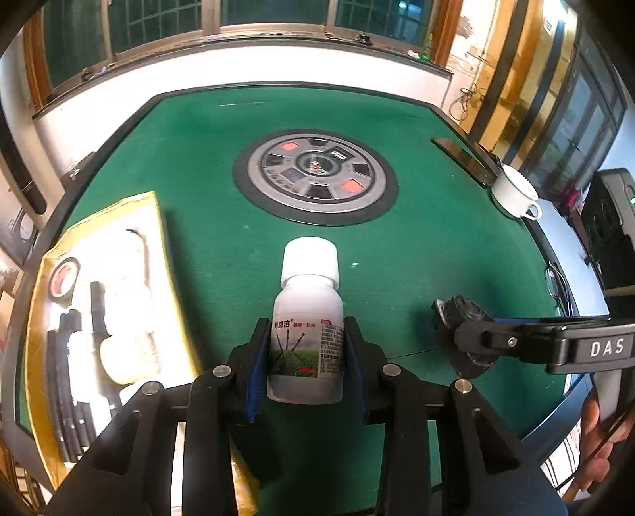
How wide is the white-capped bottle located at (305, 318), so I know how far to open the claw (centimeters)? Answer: 3.1cm
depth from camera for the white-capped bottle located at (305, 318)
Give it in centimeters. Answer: 10.0cm
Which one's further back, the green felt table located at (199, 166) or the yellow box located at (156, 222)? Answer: the green felt table
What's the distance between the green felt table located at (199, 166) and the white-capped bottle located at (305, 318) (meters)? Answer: 0.297m
